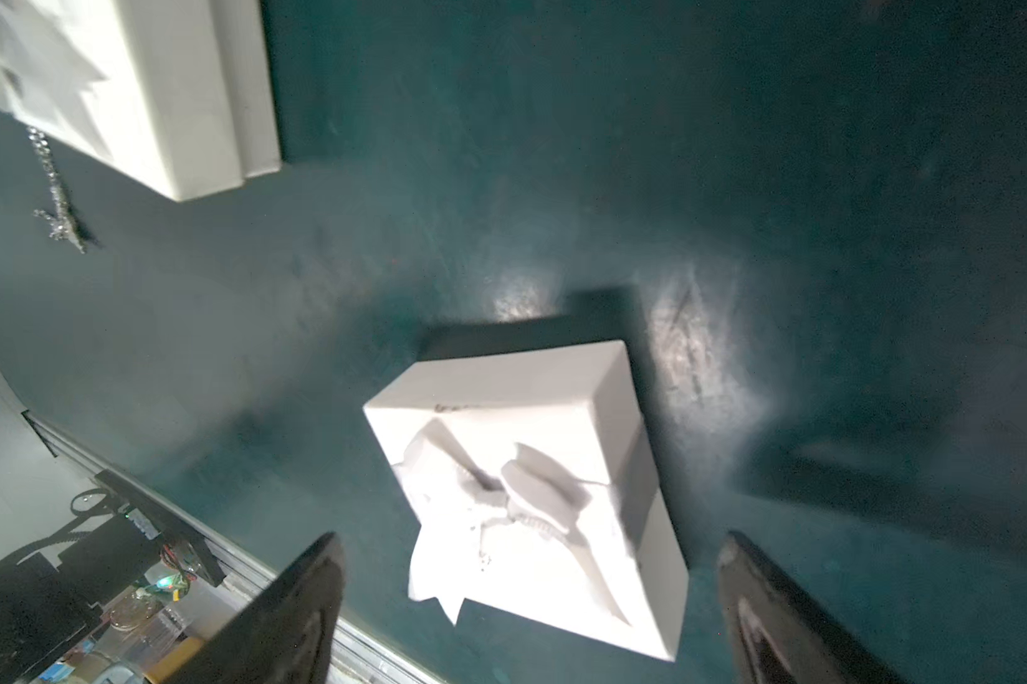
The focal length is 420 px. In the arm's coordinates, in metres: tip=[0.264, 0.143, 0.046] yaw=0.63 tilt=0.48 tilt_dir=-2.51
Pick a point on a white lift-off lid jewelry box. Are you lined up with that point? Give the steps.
White lift-off lid jewelry box: at (114, 47)
Going straight down, the gripper lands at: (540, 532)
Gap right in the image ≈ -0.106 m
Gap up in the image ≈ 0.096 m
Image right, in the arm's axes = (cos(yaw), sin(yaw)) = (cos(0.63), sin(0.63)) = (0.808, 0.589)
Image up, in the arm's axes = (-sin(yaw), cos(yaw)) = (-0.589, 0.808)
Move = gap right × image right + gap up × image up = -0.106 × (0.808, 0.589) + 0.096 × (-0.589, 0.808) = (-0.142, 0.015) m
Goal = tip + move = (0.264, 0.143) + (-0.142, 0.015) = (0.122, 0.158) m
Length of the move = √((-0.142)² + 0.015²) = 0.143 m
Lined up (within 0.02 m)? 0.143 ≥ 0.02, so no
